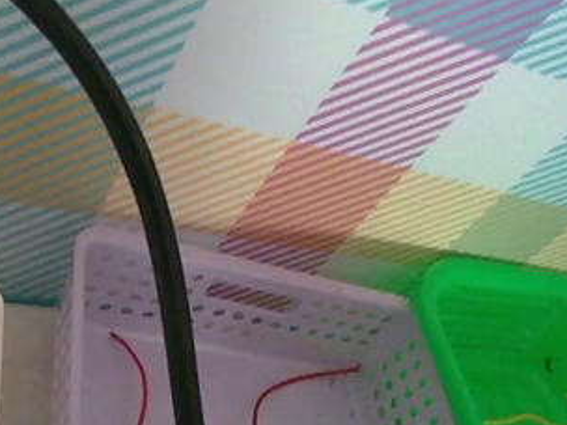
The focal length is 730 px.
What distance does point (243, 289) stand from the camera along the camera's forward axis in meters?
0.471

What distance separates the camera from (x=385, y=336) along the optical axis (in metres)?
0.531

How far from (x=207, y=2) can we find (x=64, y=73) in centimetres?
7.6

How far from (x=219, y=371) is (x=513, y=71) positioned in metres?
0.262

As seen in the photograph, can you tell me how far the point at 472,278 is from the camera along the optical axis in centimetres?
55.7

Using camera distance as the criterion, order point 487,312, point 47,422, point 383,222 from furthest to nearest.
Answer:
1. point 487,312
2. point 383,222
3. point 47,422

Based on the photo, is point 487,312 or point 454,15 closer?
point 454,15

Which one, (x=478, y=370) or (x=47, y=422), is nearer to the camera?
(x=47, y=422)

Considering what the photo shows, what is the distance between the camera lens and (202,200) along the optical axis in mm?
446

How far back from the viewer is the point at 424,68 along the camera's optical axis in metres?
0.410

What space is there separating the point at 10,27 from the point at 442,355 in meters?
0.327

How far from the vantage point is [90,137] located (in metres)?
0.385

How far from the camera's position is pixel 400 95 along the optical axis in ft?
1.385

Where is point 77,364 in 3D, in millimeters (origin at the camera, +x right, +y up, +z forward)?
(-103, -76, 354)

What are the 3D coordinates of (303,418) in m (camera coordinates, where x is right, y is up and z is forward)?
(0.014, -0.146, 0.509)

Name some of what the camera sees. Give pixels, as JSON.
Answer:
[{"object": "black cable", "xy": [172, 276]}]

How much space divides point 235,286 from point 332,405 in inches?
5.17

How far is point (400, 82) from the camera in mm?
414
